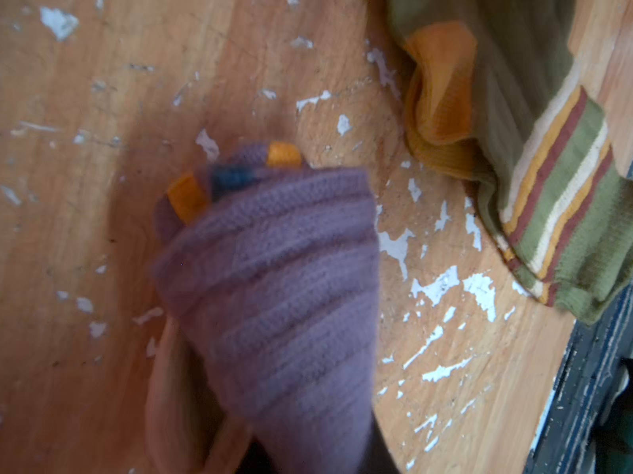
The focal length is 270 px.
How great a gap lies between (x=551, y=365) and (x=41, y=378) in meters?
0.283

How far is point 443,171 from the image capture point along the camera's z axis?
11.8 cm

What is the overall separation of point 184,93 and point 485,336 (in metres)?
0.188

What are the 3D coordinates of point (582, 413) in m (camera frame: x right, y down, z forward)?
(0.227, 0.142, 0.236)

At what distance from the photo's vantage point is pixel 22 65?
6.4 centimetres

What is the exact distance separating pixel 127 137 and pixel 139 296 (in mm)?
46

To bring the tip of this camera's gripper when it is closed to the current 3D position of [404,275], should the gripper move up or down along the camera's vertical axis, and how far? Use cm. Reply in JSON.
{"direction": "up", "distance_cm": 3.1}

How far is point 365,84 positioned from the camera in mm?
101

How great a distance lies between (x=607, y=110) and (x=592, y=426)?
0.251 meters

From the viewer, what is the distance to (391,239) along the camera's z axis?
120 millimetres

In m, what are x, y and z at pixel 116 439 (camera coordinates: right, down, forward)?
(-0.067, 0.063, 0.089)

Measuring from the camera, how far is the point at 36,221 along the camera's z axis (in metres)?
0.071

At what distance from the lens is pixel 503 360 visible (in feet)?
0.565

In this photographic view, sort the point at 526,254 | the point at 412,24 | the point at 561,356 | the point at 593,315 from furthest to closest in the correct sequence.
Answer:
the point at 561,356 > the point at 593,315 > the point at 526,254 > the point at 412,24

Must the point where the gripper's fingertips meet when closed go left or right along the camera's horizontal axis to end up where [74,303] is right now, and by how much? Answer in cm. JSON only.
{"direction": "left", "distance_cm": 6.9}

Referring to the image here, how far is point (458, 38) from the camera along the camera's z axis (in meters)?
0.094

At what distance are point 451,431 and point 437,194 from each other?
0.135 m

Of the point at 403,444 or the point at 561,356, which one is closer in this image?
the point at 403,444

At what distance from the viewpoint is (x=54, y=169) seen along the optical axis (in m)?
0.070

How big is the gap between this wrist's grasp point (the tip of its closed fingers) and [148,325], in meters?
0.057

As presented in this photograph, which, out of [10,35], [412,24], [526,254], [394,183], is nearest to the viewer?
[10,35]

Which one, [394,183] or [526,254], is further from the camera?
[526,254]

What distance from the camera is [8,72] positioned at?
0.209ft

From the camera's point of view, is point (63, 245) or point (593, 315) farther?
point (593, 315)

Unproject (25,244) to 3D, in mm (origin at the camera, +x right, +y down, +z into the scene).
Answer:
(-79, 2, 71)

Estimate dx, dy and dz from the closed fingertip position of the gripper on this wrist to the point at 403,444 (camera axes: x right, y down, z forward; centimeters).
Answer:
(4.9, 5.7, 5.3)

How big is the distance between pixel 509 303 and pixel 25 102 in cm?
22.6
